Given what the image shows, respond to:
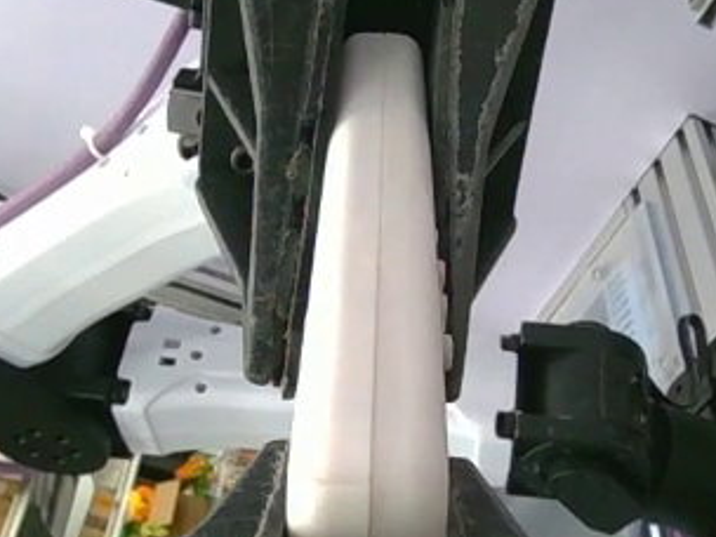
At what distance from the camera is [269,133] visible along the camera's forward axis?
165 millimetres

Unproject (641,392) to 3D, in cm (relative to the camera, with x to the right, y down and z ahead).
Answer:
(13.9, 6.1, 49.2)

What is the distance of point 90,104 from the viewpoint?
0.770m

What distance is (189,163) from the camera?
36.0 cm

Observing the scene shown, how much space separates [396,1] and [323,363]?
0.339 ft

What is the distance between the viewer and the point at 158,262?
0.403 meters

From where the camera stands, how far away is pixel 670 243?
2.335ft

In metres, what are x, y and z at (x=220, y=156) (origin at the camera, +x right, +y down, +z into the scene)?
(-0.028, -0.023, 0.214)

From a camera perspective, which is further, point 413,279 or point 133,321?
point 133,321

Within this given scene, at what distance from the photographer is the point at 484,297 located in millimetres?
882

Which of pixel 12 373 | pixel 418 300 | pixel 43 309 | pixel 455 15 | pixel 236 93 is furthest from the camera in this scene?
pixel 12 373

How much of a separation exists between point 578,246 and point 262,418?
0.424 meters

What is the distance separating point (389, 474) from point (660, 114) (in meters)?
0.697

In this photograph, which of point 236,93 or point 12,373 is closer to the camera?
point 236,93

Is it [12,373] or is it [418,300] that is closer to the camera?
[418,300]

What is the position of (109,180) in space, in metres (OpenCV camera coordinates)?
(-0.093, -0.032, 0.388)

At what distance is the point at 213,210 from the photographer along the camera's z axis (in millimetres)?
211

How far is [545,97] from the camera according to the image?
0.746m

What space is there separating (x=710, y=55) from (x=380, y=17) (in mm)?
577

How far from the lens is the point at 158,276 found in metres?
0.411

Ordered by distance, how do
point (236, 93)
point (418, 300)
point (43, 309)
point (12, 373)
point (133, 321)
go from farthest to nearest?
point (133, 321)
point (12, 373)
point (43, 309)
point (236, 93)
point (418, 300)

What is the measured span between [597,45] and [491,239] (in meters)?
0.556

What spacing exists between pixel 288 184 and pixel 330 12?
31 millimetres
